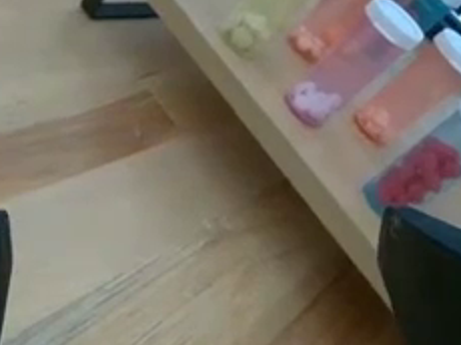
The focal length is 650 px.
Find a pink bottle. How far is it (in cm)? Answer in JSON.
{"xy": [385, 33], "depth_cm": 26.8}
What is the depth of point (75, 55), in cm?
31.1
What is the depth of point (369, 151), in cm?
31.8
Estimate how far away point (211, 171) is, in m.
0.311
